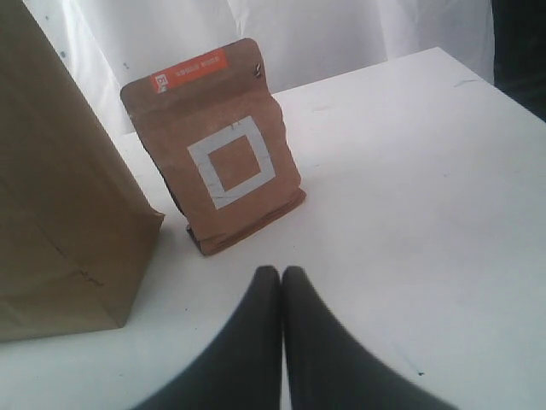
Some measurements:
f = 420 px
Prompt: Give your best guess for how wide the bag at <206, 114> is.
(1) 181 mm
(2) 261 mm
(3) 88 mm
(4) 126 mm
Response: (4)

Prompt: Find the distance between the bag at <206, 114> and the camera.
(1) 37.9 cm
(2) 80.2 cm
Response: (1)

